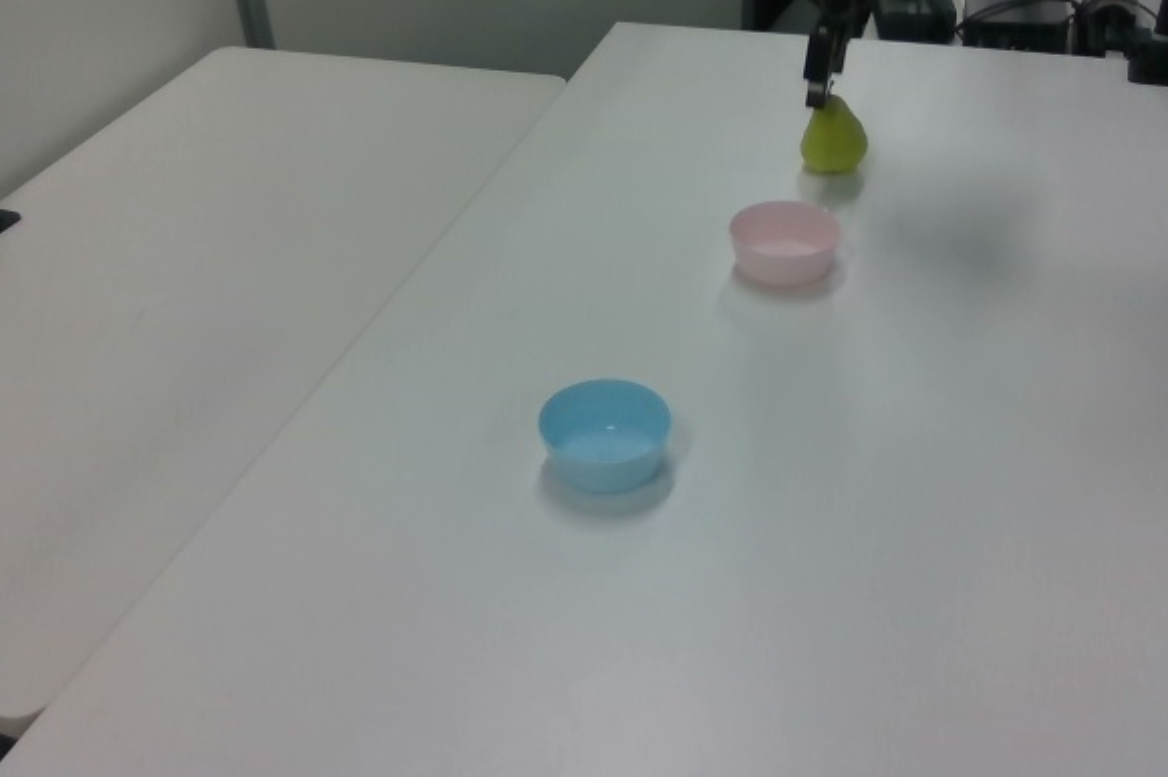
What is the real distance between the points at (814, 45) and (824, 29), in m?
0.023
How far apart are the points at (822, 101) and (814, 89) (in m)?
0.020
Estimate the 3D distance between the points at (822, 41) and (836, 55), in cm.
4.3
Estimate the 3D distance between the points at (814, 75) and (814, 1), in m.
0.080
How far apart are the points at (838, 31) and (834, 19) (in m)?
0.018
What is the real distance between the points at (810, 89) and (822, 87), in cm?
1.8
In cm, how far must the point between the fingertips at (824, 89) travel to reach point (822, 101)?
5.2
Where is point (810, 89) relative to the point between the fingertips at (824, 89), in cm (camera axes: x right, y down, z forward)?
-2.7, 1.0, -4.8
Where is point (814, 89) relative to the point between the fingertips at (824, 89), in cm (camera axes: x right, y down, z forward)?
-2.4, 1.2, -5.7
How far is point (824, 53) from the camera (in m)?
1.348
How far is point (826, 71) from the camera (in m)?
1.357
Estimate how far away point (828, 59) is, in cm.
135.0
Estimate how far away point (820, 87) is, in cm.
139.0
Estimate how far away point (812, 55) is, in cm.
135.4
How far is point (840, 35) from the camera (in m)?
1.377
